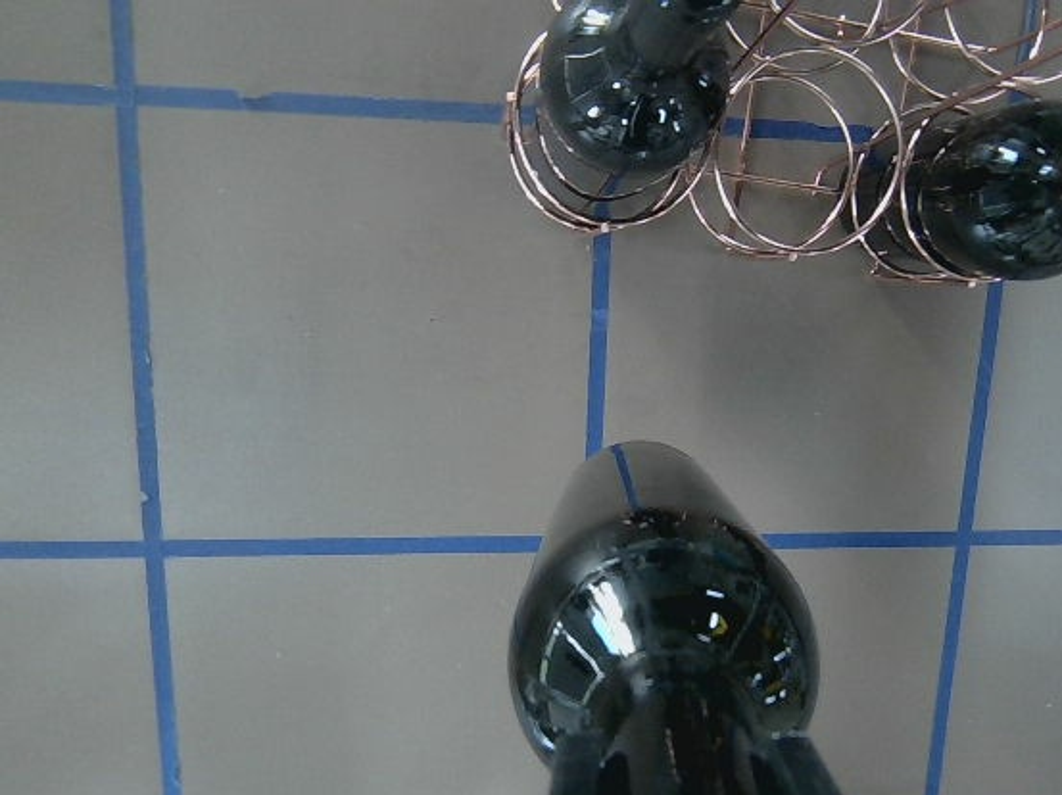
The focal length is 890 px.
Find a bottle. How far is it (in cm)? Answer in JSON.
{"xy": [1018, 191], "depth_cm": 34.7}
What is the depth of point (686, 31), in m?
0.246
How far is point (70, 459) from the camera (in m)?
0.477
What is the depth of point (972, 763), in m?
0.601
